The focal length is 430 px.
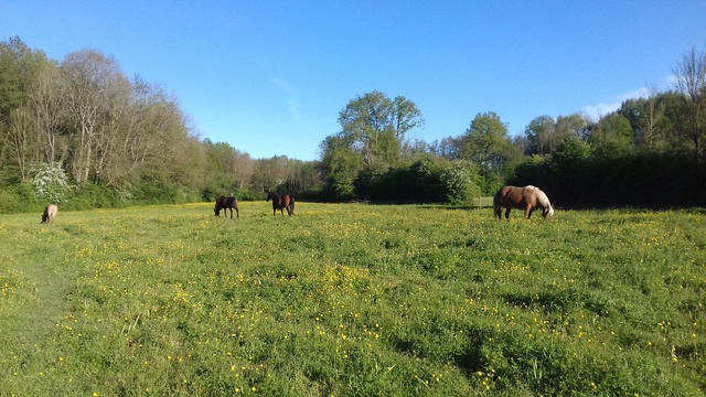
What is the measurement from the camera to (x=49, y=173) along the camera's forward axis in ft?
165

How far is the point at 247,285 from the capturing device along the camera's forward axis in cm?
998

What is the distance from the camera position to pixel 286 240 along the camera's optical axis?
16.4 metres

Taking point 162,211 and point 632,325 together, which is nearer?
point 632,325

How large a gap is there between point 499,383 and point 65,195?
57437 mm

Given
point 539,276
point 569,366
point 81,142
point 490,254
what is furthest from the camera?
point 81,142

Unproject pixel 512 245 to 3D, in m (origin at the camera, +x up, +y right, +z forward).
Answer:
(-1.43, 4.85, 13.04)

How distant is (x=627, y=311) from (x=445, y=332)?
11.0 feet

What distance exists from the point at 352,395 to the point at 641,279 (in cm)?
717

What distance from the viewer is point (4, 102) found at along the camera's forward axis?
164 ft

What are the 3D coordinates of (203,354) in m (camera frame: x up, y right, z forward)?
(-2.30, -2.20, 6.30)

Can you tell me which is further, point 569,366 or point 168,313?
point 168,313

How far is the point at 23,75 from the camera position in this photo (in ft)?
170

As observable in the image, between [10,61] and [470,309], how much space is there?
63476 mm

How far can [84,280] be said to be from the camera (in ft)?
34.8

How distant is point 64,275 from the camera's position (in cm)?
1159

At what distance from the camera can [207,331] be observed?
23.7 ft

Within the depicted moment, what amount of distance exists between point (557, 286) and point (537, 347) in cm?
330

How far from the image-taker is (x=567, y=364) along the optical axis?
548cm

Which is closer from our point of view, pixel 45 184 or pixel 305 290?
pixel 305 290

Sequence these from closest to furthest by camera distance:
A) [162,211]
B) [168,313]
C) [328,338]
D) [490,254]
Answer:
[328,338], [168,313], [490,254], [162,211]

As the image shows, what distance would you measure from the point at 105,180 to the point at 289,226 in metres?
45.5

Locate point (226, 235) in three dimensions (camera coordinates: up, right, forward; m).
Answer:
(-1.64, -5.61, 19.05)
